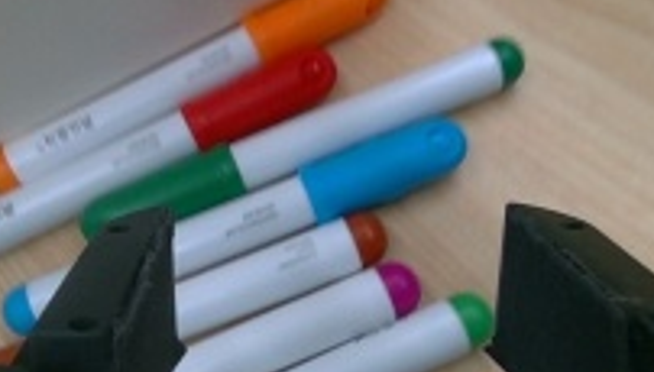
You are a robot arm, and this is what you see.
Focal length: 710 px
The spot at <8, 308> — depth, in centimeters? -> 18
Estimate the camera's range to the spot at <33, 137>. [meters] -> 0.20
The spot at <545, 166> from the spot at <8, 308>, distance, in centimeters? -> 15
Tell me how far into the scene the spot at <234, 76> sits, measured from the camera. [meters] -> 0.21
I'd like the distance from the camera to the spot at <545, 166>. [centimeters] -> 21
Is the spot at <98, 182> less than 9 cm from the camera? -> No
